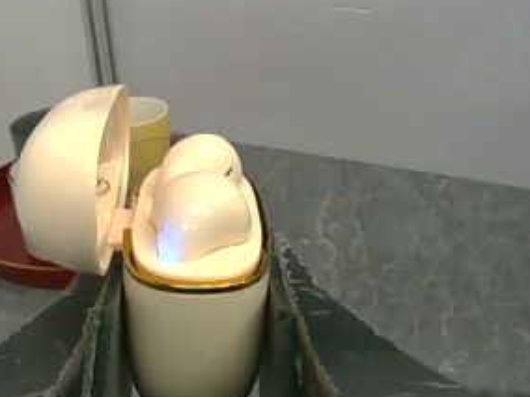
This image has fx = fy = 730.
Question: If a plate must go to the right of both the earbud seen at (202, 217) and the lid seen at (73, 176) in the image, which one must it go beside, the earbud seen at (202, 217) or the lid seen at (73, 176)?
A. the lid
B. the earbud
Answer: B

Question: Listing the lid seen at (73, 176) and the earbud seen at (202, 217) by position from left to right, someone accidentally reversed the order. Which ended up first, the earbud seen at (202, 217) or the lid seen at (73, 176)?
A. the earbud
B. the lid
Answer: A

